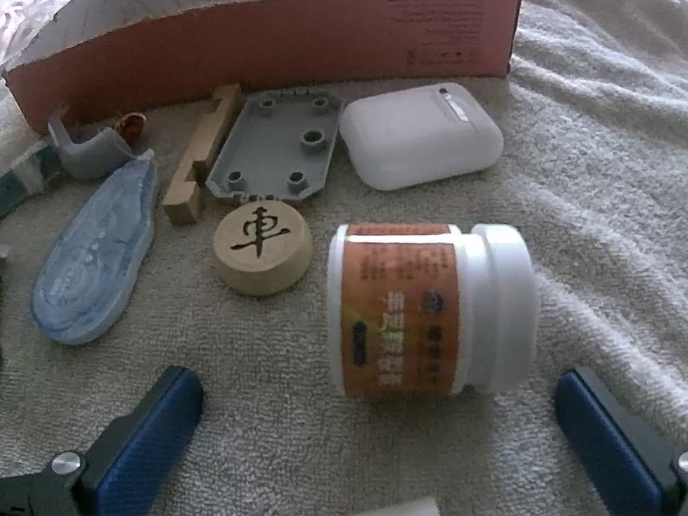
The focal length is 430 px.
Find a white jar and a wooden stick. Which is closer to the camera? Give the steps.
White jar: pixel (431, 308), depth: about 8.1 cm
Wooden stick: pixel (183, 198), depth: about 13.6 cm
Comparison: 8.1 < 13.6
Closer: white jar
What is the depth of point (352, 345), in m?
0.081
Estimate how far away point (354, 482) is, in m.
0.092
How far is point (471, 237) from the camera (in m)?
0.091
